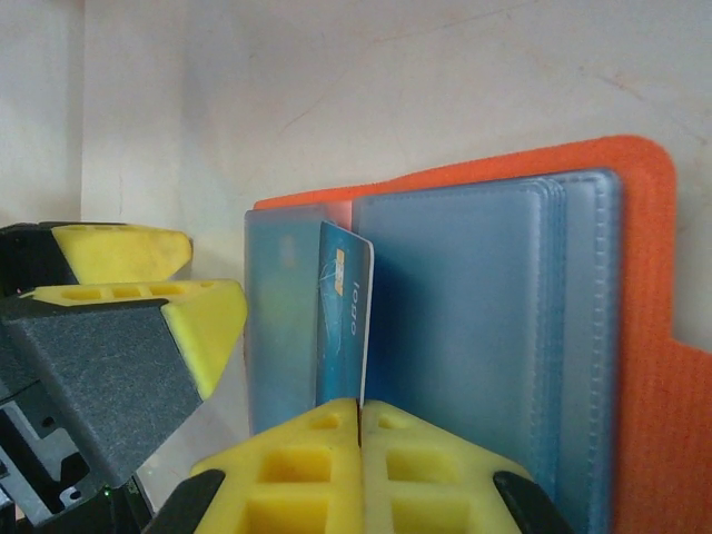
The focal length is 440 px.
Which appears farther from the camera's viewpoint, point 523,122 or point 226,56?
point 226,56

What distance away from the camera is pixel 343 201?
12.8 centimetres

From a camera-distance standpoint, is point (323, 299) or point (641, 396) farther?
point (323, 299)

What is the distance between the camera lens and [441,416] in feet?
0.320

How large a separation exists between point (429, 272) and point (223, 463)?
0.190 feet

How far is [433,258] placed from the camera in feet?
0.325

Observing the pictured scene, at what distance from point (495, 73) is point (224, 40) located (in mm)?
155

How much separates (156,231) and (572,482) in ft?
0.703

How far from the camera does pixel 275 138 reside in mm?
167

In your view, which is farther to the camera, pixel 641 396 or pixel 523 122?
pixel 523 122

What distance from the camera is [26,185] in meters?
0.518

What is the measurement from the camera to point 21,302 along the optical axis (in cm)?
11.6

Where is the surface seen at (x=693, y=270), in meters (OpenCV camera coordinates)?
(0.054, 0.001, 0.068)

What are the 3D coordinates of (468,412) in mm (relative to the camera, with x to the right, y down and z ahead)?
(24, 30, 92)

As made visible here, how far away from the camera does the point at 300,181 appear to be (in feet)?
0.503

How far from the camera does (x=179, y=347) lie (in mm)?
128

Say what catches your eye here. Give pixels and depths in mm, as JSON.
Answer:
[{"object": "card holder", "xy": [648, 333], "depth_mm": 69}]

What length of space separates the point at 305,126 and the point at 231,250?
0.073 m
